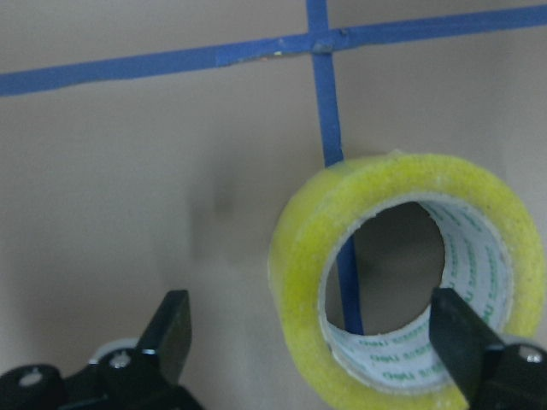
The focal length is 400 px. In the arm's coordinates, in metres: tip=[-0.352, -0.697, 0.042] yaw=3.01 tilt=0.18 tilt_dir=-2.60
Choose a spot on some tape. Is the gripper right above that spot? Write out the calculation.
Tape: pixel (494, 262)
Going straight down, the gripper lands at: (309, 300)
Gap right in the picture ≈ 0.079 m
Gap up in the picture ≈ 0.012 m
Picture right, in the arm's axes = (cos(yaw), sin(yaw)) = (cos(3.01), sin(3.01)) = (-0.991, 0.131)
Picture up, in the arm's axes = (-sin(yaw), cos(yaw)) = (-0.131, -0.991)
Move = gap right × picture right + gap up × picture up = 0.079 × (-0.991, 0.131) + 0.012 × (-0.131, -0.991) = (-0.080, -0.002) m
Goal = tip + move = (-0.352, -0.697) + (-0.080, -0.002) = (-0.432, -0.699) m
Distance to move = √((-0.080)² + (-0.002)²) = 0.080 m
Lined up (within 0.02 m)? 0.080 ≥ 0.02, so no
